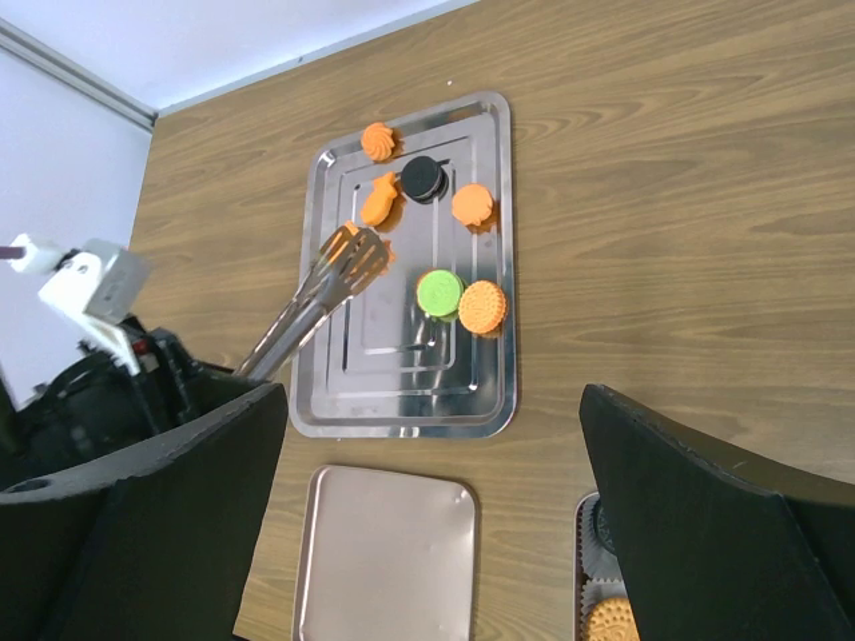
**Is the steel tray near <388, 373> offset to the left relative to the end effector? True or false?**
true

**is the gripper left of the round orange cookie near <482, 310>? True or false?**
true

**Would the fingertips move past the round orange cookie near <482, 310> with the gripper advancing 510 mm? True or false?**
true

